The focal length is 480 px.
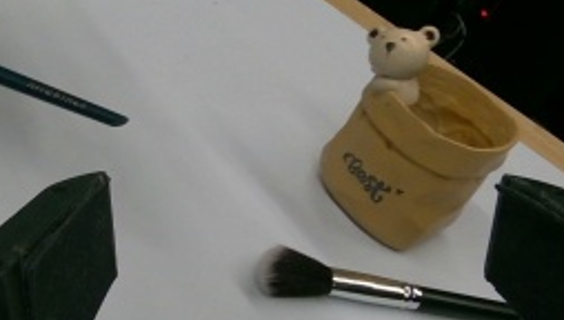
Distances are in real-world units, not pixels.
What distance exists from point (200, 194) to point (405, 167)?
106mm

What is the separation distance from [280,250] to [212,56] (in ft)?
0.648

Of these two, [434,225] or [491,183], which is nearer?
[434,225]

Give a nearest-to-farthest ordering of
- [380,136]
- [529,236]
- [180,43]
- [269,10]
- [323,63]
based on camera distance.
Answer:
[529,236], [380,136], [180,43], [323,63], [269,10]

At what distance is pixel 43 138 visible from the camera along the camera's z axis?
0.836 feet

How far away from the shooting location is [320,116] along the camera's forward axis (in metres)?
0.349

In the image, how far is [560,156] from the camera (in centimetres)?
45.3

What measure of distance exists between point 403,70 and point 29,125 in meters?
0.198

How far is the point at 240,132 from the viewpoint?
1.014 feet

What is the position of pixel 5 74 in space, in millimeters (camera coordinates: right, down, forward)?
(-101, -31, 172)

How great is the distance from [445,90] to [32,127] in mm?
230

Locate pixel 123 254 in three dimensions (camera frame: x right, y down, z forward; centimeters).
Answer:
(-7.3, 4.3, 21.6)

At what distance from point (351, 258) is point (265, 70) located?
0.591 ft

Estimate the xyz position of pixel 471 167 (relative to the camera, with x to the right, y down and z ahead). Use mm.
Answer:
(88, 4, 227)

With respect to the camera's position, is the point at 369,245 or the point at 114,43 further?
the point at 114,43

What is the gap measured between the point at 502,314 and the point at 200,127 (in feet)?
0.646

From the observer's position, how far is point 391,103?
0.771ft

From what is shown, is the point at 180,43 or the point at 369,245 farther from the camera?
the point at 180,43

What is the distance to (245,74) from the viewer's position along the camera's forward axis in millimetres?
364

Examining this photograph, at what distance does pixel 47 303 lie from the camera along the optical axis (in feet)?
0.222

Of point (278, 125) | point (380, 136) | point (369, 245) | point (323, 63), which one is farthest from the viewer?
point (323, 63)

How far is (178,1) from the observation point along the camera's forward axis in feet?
1.390

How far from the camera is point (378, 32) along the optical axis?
245 mm
